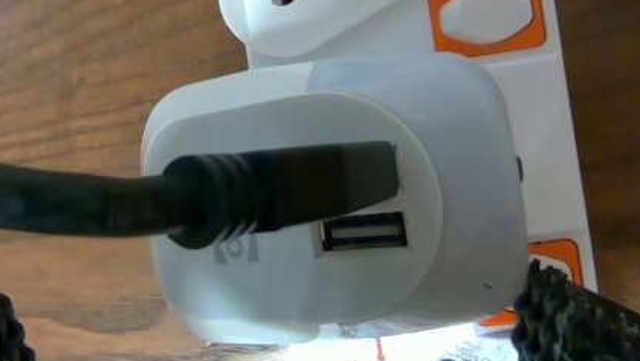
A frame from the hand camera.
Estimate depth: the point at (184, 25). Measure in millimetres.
149 mm
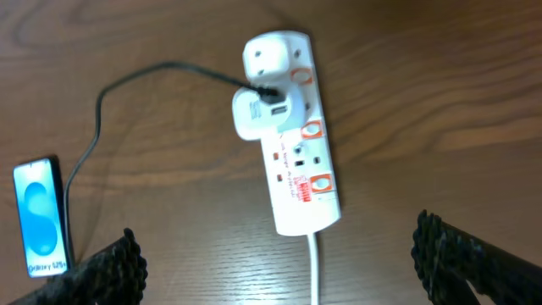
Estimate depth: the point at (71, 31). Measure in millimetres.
373 mm
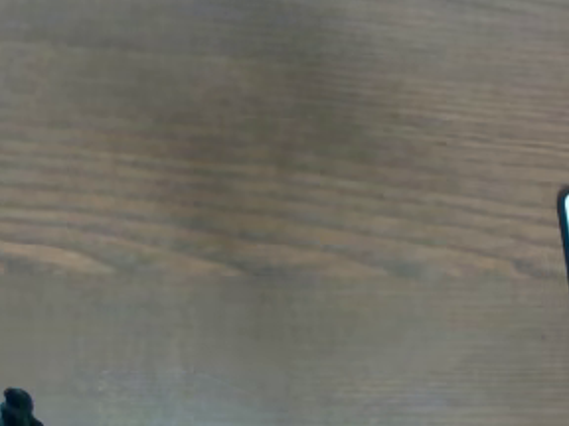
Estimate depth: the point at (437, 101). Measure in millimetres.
419 mm
